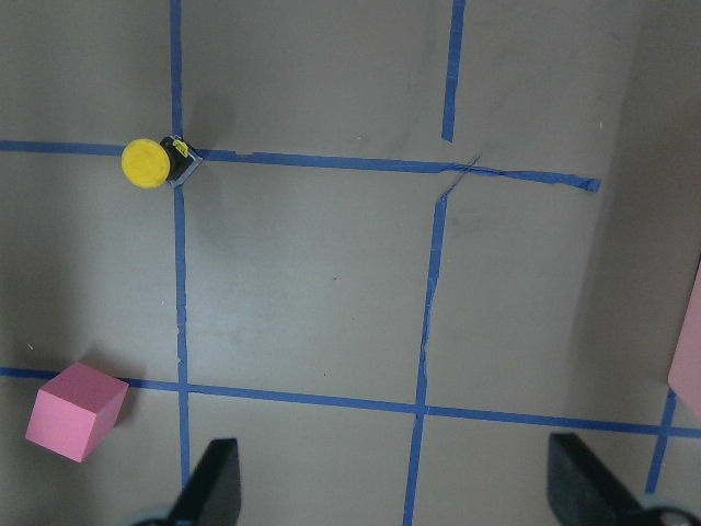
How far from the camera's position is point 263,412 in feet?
1.723

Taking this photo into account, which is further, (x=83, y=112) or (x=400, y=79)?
(x=83, y=112)

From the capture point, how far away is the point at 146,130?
464mm

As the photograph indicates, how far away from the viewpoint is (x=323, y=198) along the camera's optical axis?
466 mm

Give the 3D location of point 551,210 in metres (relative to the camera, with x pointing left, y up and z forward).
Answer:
(-0.177, 0.048, 0.451)

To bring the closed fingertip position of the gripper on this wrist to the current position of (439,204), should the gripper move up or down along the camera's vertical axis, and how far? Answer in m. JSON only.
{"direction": "up", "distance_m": 0.112}

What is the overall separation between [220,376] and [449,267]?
254 mm

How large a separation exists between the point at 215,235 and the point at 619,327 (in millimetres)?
388

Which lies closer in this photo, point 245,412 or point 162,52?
point 162,52

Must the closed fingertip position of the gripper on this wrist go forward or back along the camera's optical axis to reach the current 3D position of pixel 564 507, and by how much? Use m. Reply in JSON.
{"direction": "back", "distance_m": 0.026}

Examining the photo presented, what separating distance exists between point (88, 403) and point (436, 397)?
1.092 feet

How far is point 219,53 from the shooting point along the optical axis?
1.449ft

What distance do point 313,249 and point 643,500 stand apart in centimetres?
42.0

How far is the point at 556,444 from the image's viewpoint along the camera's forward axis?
5.51 inches

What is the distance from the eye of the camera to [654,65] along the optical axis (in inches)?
16.35

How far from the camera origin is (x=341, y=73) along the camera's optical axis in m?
0.438

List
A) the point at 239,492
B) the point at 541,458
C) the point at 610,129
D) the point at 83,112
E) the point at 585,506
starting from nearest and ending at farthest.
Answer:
the point at 585,506, the point at 239,492, the point at 610,129, the point at 83,112, the point at 541,458

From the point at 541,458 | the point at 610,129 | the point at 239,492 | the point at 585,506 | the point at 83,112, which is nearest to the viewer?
the point at 585,506

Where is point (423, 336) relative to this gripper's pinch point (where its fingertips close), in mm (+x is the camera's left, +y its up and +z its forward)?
(-57, -12, 330)

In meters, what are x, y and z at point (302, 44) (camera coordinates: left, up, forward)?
(0.042, 0.188, 0.435)

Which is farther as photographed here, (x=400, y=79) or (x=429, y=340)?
(x=429, y=340)

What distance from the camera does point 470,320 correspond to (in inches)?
19.00

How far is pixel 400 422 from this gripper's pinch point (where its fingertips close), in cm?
37.0

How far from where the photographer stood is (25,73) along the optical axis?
460 millimetres

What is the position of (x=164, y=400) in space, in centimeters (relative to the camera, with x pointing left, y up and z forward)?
(19.5, -14.2, 53.0)

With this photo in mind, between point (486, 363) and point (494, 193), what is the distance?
0.164m

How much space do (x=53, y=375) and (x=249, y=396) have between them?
0.210 m
